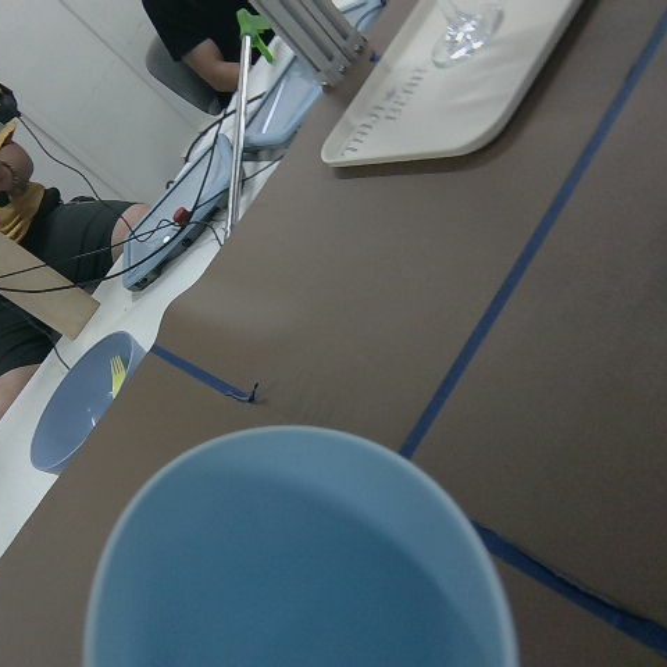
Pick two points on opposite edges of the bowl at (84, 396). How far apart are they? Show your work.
Real size: about 19.6 cm
Opposite edges: (34, 466), (127, 332)
Apparent size = sqrt((127 - 34)^2 + (466 - 332)^2) = 163 px
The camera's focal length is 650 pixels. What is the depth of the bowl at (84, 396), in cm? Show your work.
Distance = focal length * real size / apparent size = 650 * 19.6 / 163 = 78.2 cm
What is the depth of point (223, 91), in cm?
186.9
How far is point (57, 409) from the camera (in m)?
0.86
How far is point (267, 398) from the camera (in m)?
0.49
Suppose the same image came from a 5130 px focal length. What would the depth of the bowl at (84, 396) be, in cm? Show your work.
Distance = focal length * real size / apparent size = 5130 * 19.6 / 163 = 616.9 cm
